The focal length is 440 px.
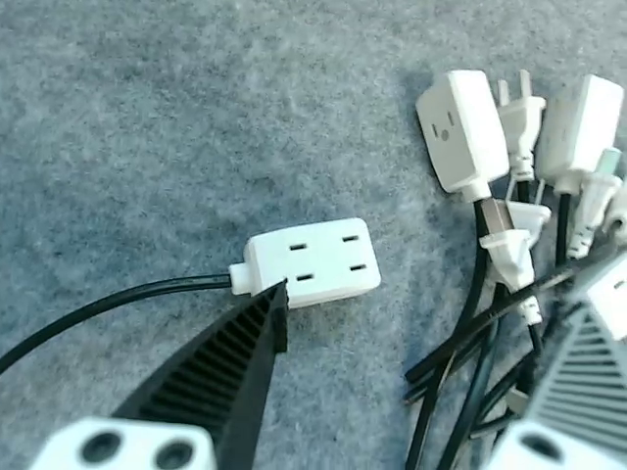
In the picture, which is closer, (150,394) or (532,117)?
(150,394)

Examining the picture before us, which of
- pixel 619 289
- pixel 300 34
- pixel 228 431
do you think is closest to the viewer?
pixel 228 431

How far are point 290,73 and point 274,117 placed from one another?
0.081 feet

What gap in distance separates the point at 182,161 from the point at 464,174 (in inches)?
5.20

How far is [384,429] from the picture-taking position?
0.17m

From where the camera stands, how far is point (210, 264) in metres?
0.21

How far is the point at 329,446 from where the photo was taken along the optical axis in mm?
171

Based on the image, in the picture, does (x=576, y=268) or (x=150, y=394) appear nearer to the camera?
(x=150, y=394)

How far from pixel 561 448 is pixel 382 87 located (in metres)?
0.18

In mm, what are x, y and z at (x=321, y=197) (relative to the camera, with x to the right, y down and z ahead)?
(4, -19, 207)

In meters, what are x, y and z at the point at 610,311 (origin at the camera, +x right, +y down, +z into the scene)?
(0.110, 0.028, 0.164)

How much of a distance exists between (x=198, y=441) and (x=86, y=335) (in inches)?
6.33

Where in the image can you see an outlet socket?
(313, 258)

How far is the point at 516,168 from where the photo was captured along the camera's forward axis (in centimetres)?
19.2

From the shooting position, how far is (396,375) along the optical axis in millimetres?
180

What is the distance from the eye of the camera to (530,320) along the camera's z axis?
6.80 inches

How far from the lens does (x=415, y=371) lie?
0.18 metres

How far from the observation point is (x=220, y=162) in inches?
8.51
